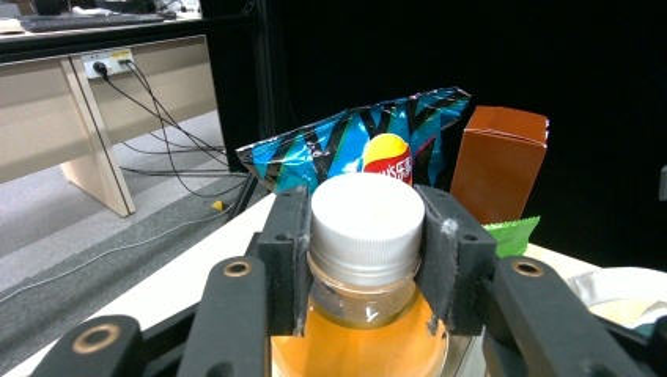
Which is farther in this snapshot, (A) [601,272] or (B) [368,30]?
(B) [368,30]

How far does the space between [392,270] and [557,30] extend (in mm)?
956

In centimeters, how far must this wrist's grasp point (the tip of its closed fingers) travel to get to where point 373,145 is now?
11.9

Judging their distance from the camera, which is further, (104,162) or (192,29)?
(104,162)

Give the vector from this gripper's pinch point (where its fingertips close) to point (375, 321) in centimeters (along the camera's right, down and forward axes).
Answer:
(0.0, 2.3, -3.6)

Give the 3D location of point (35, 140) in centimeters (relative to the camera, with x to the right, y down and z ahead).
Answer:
(-100.3, -16.2, 113.8)

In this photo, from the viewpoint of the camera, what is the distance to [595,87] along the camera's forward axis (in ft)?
2.609

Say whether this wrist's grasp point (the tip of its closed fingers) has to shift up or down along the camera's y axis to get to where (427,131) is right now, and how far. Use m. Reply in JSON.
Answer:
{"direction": "up", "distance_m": 0.051}

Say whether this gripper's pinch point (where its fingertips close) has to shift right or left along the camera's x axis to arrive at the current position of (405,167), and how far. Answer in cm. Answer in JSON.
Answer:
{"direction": "right", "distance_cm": 4.1}

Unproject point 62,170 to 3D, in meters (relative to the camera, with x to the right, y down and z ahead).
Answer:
(-1.442, -0.097, 1.796)

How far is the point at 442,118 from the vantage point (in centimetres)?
25.4

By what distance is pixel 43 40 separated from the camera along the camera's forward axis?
2.336 feet

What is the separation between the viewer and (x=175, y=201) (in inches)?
62.74

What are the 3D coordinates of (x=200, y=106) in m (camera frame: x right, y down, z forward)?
(-0.626, -0.389, 1.599)

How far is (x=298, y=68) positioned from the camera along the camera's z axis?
1243 mm

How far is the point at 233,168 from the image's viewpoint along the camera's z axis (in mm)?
1503

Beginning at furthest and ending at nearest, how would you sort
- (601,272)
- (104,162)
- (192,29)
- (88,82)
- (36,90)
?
1. (104,162)
2. (88,82)
3. (36,90)
4. (192,29)
5. (601,272)

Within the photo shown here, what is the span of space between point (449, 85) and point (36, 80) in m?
1.288

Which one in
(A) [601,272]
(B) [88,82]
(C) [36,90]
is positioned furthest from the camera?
(B) [88,82]

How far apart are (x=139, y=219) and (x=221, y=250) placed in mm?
1305

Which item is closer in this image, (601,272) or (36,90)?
(601,272)

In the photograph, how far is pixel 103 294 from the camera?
1.143 meters

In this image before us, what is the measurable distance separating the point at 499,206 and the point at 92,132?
4.804 feet

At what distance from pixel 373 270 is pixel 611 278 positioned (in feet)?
0.705

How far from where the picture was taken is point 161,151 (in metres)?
2.006

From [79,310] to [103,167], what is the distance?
0.559 m

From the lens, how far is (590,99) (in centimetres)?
81.0
